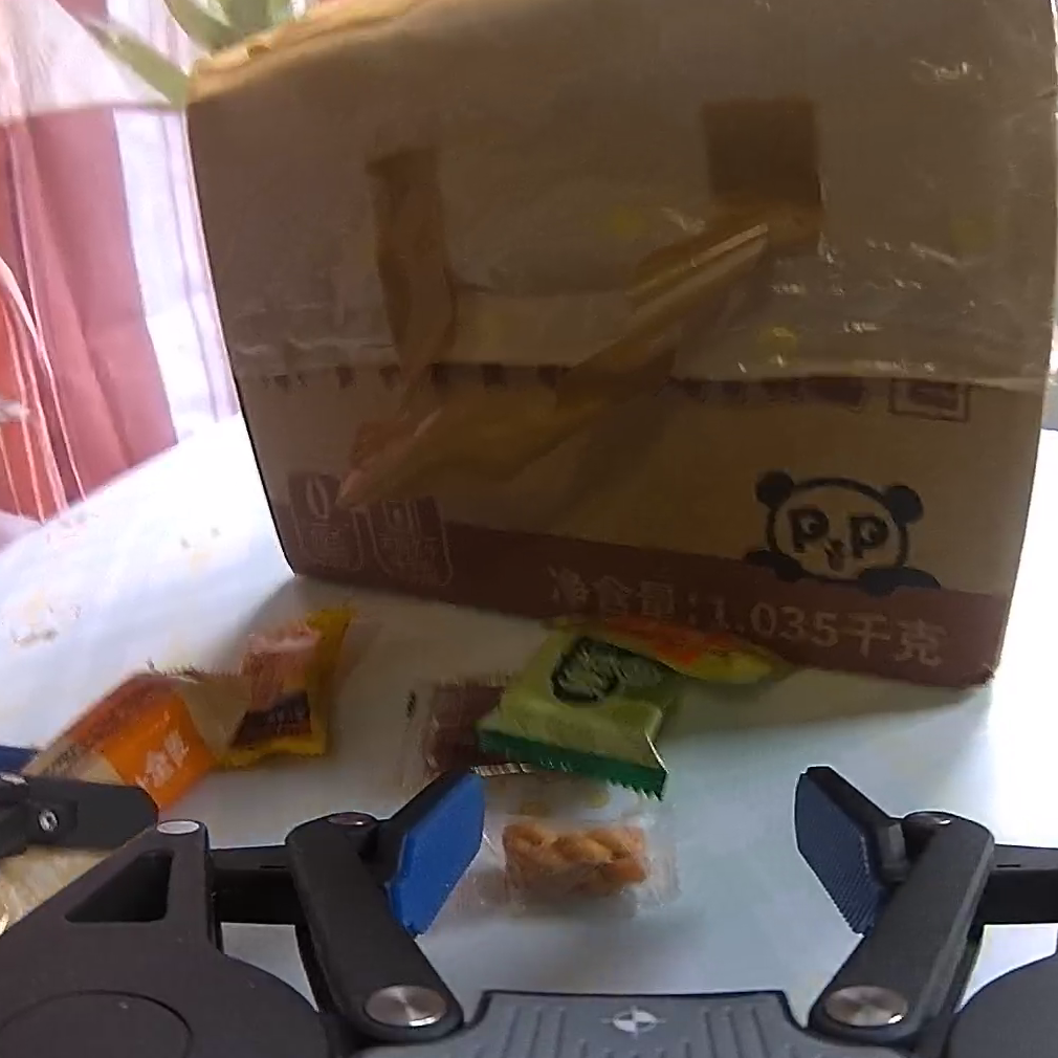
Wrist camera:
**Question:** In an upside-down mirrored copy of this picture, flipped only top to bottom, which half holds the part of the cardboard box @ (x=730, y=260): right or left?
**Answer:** Right.

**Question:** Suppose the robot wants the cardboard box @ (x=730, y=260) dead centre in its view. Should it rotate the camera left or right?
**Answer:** Right.

